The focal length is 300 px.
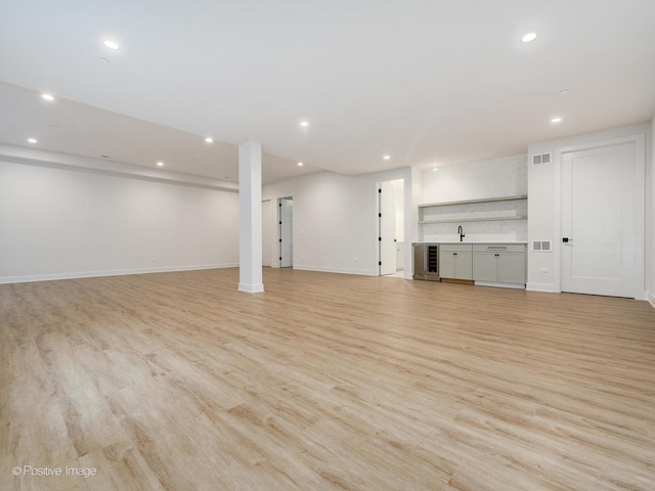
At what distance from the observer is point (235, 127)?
15.8 feet

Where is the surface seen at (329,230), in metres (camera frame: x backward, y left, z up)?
(-9.23, -0.05, 0.46)

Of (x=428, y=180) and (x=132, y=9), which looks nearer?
(x=132, y=9)

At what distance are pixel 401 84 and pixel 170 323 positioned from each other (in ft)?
12.6

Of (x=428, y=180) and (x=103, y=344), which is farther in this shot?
(x=428, y=180)

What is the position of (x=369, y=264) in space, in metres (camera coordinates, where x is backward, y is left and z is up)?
(-8.32, -1.18, -0.53)

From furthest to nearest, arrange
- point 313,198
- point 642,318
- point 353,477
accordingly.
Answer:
point 313,198 > point 642,318 > point 353,477

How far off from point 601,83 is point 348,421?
180 inches

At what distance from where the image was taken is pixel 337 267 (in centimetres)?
905

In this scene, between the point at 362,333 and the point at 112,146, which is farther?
the point at 112,146

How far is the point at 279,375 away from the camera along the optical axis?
6.91ft

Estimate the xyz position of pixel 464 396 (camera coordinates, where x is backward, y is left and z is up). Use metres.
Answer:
(-1.81, -0.83, -0.91)

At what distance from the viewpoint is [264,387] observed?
1.94m

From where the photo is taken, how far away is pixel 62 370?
219 centimetres

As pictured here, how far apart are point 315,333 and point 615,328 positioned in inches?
127

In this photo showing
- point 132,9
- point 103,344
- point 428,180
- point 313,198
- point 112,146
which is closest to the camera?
point 132,9

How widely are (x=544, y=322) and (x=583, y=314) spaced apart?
2.82 ft

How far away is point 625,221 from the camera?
16.1ft

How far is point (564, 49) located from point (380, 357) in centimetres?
333

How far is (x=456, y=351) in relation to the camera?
2.55 m

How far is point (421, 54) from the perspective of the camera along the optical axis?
2.93m

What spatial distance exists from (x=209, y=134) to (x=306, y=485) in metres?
5.25

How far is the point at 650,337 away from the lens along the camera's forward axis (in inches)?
116
